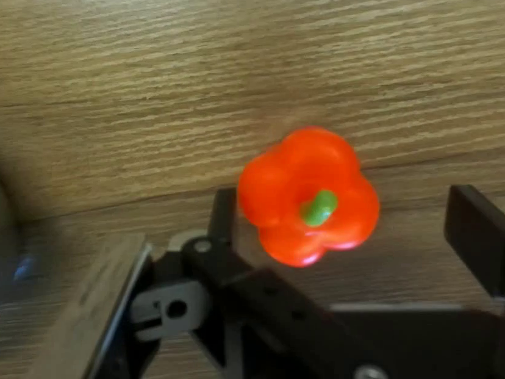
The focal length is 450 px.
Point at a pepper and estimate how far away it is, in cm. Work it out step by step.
Location: (302, 177)
Edges: (278, 143), (334, 250)
Size in the image = √((334 − 278)² + (250 − 143)²) = 121 px
Real size ≈ 4.7 cm
Depth = focal length × real size / size in the image = 450 × 4.7 / 121 = 17.5 cm
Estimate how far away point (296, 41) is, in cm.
20.3
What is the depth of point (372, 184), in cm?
21.8
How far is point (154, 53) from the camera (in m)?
0.206
